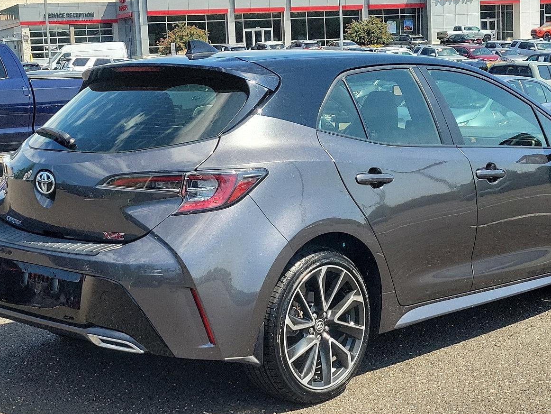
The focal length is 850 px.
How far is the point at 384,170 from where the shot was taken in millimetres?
4121

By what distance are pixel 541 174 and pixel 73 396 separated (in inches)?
114

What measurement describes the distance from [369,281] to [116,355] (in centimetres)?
148

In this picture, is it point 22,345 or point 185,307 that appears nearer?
point 185,307

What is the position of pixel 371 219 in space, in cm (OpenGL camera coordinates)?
(46, -6, -401)

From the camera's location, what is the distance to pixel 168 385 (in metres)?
4.19

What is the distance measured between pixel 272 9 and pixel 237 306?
74151 mm

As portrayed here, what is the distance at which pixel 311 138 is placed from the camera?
13.0ft

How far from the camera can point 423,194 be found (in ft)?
13.9

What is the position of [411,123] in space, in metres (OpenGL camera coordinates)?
(0.72, 0.44, -4.43)

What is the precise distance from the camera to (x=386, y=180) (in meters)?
4.10

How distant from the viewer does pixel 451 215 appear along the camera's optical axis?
14.4ft

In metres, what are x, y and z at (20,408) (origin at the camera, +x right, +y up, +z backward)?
(-1.17, -0.92, -3.94)

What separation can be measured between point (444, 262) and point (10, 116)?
9.34 m

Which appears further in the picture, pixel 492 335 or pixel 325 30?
pixel 325 30

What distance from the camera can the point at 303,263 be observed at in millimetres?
3765

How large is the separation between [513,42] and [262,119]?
179 feet

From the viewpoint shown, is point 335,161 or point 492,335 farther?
point 492,335

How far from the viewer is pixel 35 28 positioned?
75.2 metres

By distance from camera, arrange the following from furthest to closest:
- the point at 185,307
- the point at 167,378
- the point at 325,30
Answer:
the point at 325,30 → the point at 167,378 → the point at 185,307

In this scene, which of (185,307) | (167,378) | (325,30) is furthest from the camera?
(325,30)

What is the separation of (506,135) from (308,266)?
1832mm

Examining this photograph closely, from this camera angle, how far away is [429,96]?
4582 millimetres
